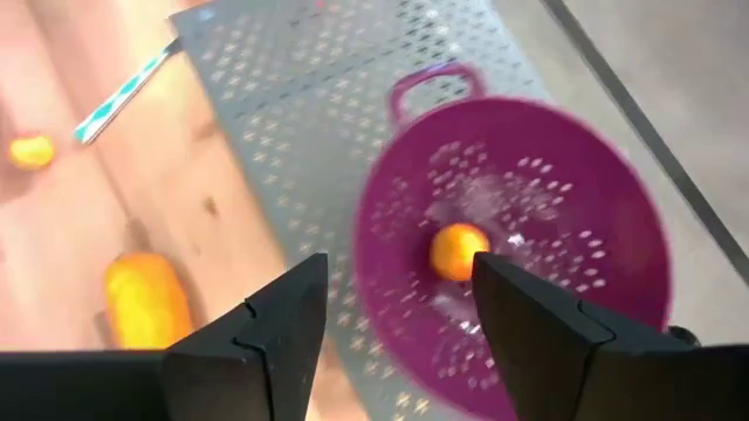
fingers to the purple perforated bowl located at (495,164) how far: About 5.4 inches.
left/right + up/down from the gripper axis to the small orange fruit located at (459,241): 1.4 inches to the right / 1.3 inches down.
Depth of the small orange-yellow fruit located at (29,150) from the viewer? About 13.0 inches.
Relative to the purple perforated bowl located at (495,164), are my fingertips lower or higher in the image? Lower.
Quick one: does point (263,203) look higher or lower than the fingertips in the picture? Higher.
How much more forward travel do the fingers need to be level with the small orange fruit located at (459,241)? About 3.6 inches.
